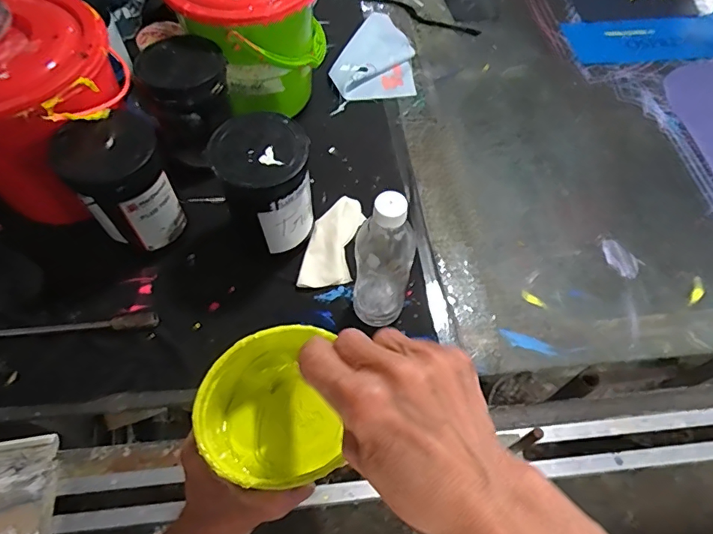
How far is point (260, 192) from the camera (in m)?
0.531
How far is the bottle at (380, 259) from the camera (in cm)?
50.5
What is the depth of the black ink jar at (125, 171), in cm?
58.9
